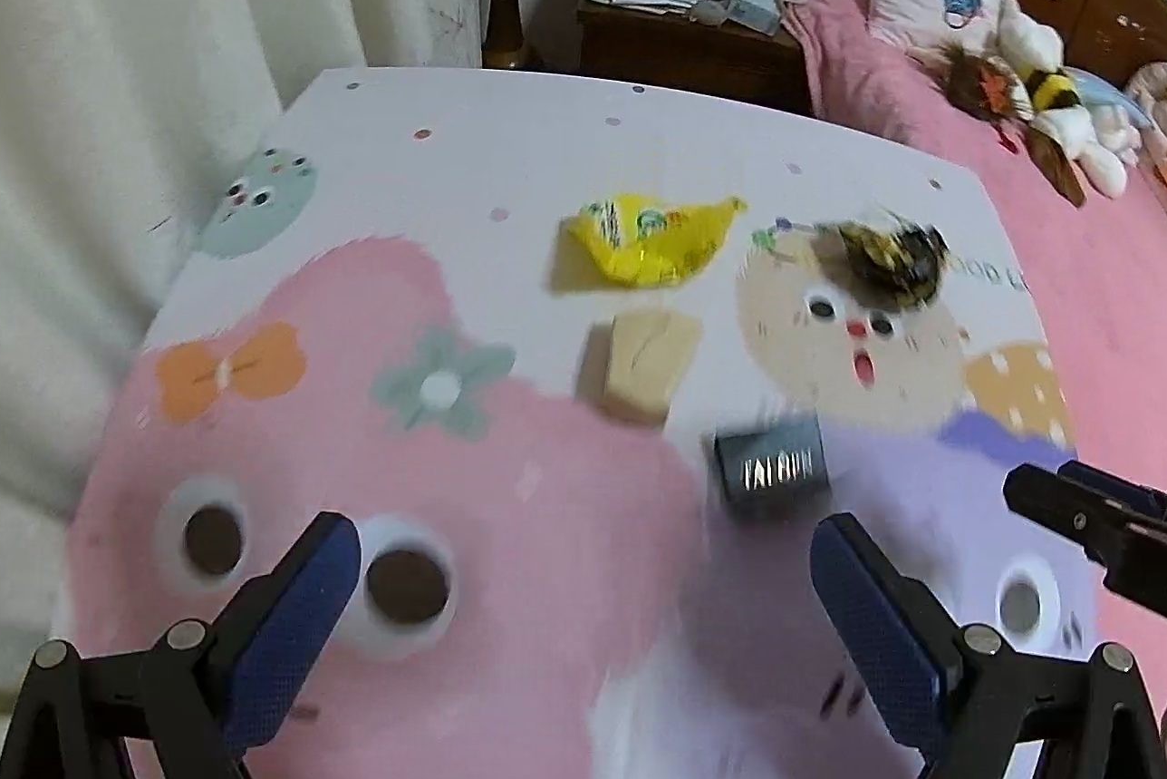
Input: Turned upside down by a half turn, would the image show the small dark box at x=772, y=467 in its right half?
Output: no
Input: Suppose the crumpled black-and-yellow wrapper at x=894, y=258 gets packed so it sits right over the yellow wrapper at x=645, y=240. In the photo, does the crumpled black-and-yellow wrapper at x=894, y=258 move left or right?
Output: left
